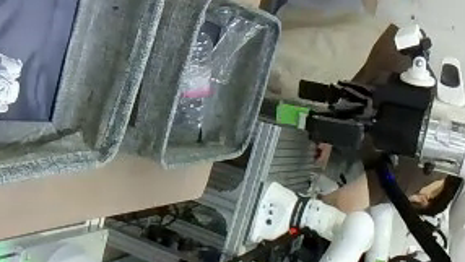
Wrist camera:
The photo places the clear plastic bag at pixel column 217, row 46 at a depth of 0.811m.
